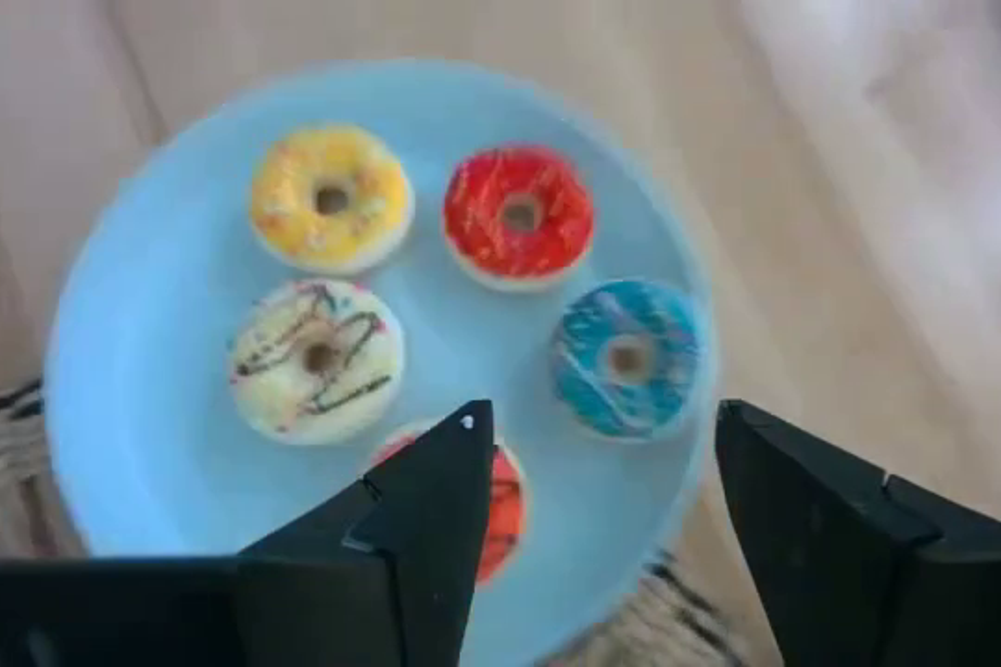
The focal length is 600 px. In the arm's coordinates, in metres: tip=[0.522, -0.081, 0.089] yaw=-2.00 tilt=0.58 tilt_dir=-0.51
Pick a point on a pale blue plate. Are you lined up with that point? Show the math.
Pale blue plate: pixel (156, 484)
Going straight down, the gripper lands at: (578, 448)
Gap right in the picture ≈ -0.117 m
Gap up in the picture ≈ -0.011 m
Picture right, in the arm's axes = (cos(yaw), sin(yaw)) = (cos(-2.00), sin(-2.00)) = (-0.416, -0.909)
Picture up, in the arm's axes = (-sin(yaw), cos(yaw)) = (0.909, -0.416)
Move = gap right × picture right + gap up × picture up = -0.117 × (-0.416, -0.909) + (-0.011) × (0.909, -0.416) = (0.039, 0.111) m
Goal = tip + move = (0.522, -0.081) + (0.039, 0.111) = (0.561, 0.030) m
Length of the move = √(0.039² + 0.111²) = 0.118 m
Lined up (within 0.02 m)? 0.118 ≥ 0.02, so no
